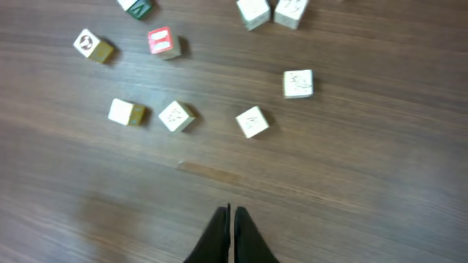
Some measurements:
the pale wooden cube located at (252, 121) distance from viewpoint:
29.8 cm.
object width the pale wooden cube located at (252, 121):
3.2 cm.
